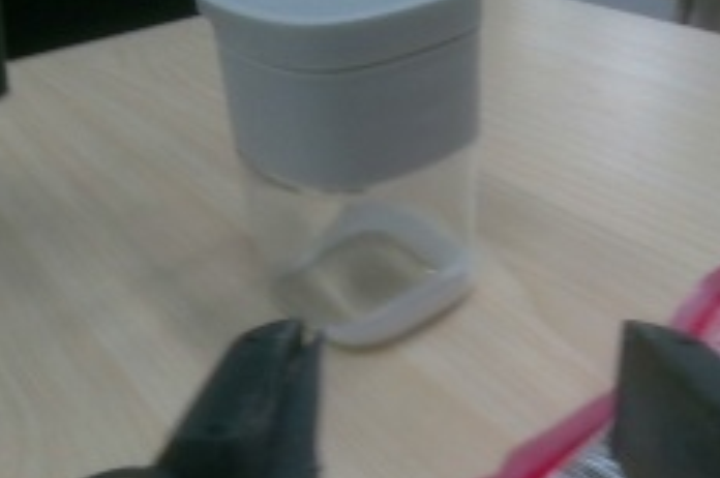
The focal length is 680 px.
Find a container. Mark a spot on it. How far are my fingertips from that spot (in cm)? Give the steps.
Where the fingertips would meet: pixel (452, 361), depth ≈ 11.2 cm
Container: pixel (355, 122), depth ≈ 19.1 cm
Forward = object depth - fingertip depth = 19.1 - 11.2 = 7.9 cm
Right of the fingertips ≈ -2.1 cm
Down from the fingertips ≈ -6.3 cm
Total distance = √(forward² + right² + down²) = √(7.9² + (-2.1)² + (-6.3)²) = 10.3 cm
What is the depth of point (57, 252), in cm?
30.4
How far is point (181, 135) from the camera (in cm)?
39.4
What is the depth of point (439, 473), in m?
0.20
